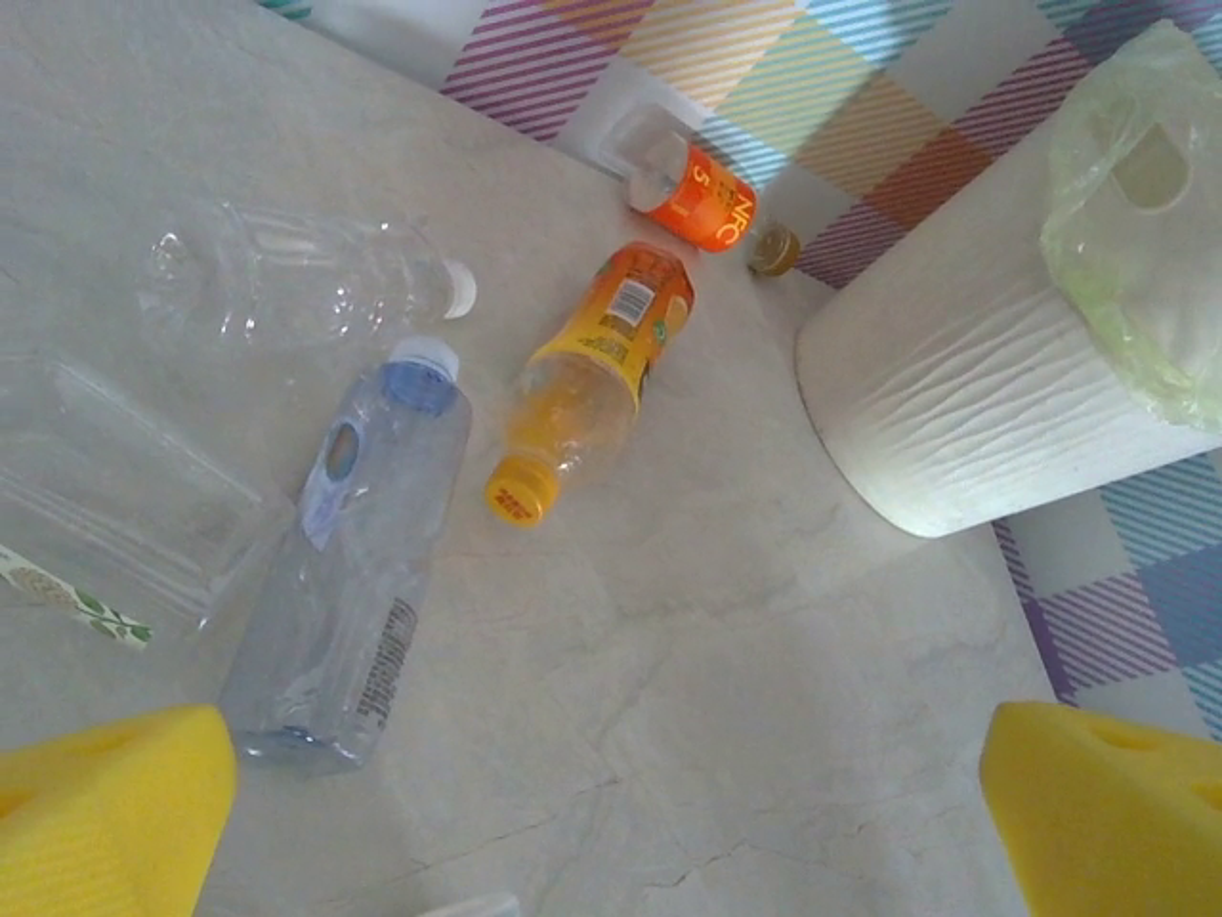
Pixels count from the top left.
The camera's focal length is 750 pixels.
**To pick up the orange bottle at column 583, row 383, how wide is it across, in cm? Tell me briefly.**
The breadth of the orange bottle at column 583, row 383 is about 6.3 centimetres.

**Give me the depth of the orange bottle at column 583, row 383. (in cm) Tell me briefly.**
The range from the camera to the orange bottle at column 583, row 383 is 37.2 centimetres.

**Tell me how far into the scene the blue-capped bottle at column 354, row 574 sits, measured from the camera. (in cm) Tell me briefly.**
The camera is separated from the blue-capped bottle at column 354, row 574 by 25.9 centimetres.

